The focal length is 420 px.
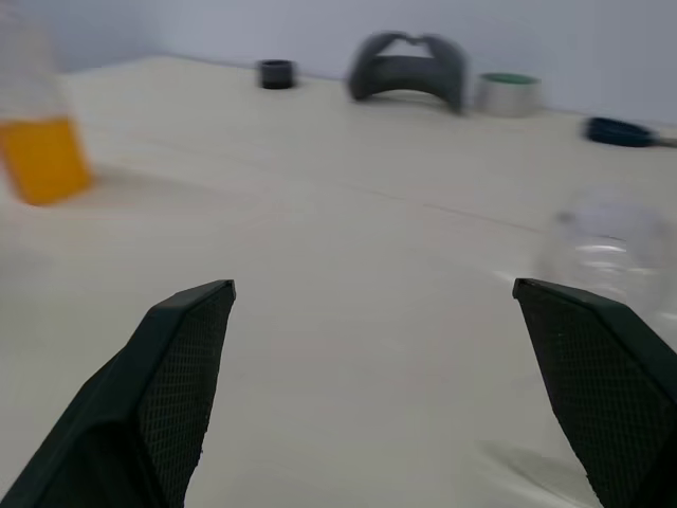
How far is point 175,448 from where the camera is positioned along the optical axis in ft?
0.218

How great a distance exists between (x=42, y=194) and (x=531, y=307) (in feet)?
1.285

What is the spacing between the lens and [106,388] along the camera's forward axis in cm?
5.8

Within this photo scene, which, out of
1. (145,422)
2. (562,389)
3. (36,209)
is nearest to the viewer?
(145,422)

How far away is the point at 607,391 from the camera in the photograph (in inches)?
2.68

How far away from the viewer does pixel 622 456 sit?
0.065 metres

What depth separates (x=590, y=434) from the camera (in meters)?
0.073

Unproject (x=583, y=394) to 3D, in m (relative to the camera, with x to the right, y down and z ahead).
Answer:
(0.045, 0.025, 0.075)

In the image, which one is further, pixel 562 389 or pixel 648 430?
pixel 562 389

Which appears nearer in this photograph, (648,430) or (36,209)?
(648,430)

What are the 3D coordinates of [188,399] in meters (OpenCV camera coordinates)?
(-0.026, 0.025, 0.072)

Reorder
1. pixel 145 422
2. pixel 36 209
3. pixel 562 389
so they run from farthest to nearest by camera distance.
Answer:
pixel 36 209
pixel 562 389
pixel 145 422

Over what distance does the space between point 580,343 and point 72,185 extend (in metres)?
0.407

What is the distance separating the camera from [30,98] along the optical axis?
0.314 metres

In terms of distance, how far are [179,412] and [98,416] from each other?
0.015 meters

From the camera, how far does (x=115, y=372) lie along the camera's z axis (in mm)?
61

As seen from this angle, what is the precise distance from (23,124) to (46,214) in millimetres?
71

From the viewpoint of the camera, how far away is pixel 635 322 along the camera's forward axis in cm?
7.1

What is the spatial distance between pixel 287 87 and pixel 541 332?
667mm

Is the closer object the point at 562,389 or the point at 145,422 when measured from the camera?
the point at 145,422

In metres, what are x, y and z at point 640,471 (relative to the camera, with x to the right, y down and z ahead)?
(0.045, 0.032, 0.061)

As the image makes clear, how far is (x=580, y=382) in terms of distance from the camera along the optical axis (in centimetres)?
7.6
